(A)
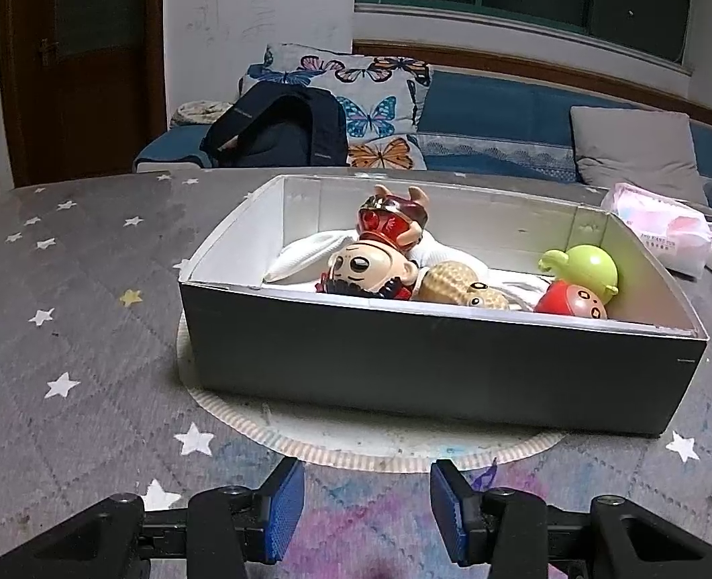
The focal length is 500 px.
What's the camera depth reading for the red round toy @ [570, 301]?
27.4 centimeters
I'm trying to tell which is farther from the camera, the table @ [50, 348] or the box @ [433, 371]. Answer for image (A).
the table
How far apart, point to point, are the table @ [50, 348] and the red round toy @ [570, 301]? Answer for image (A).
34.2 centimeters
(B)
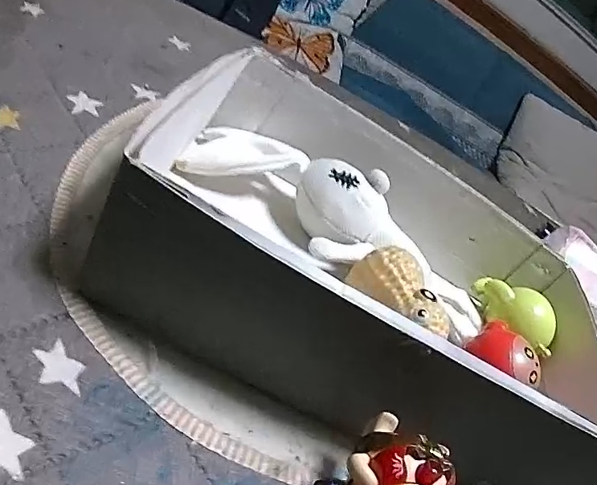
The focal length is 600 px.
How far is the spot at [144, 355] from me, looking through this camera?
24.2 centimeters
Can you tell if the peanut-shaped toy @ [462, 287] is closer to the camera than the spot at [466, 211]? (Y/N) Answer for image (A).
Y
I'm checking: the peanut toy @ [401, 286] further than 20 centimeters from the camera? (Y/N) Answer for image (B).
Y
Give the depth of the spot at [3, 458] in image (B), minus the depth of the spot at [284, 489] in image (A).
5.8 centimeters
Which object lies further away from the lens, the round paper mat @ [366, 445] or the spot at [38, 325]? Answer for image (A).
the spot at [38, 325]
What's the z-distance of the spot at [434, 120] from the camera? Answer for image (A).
186.8 centimeters
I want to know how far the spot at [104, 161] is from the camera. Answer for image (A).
217.3 centimeters
